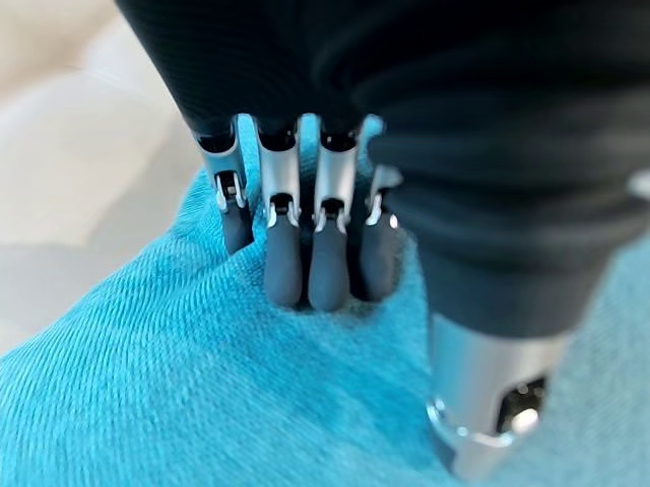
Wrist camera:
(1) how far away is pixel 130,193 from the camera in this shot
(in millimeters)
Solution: Around 263 millimeters.
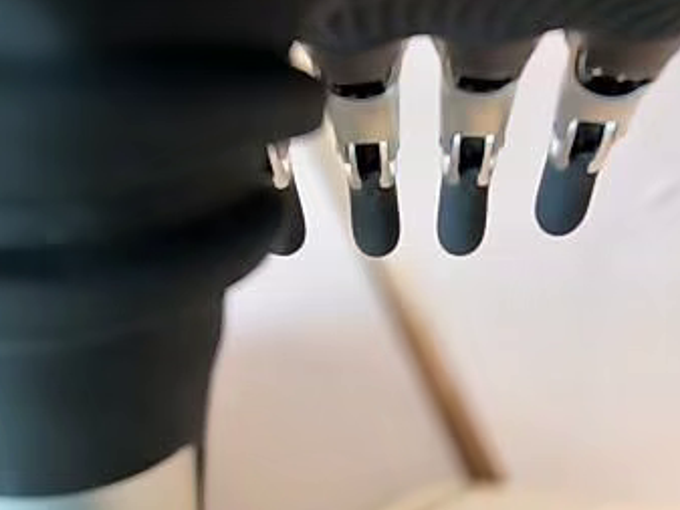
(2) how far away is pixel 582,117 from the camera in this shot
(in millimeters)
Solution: Around 174 millimeters.
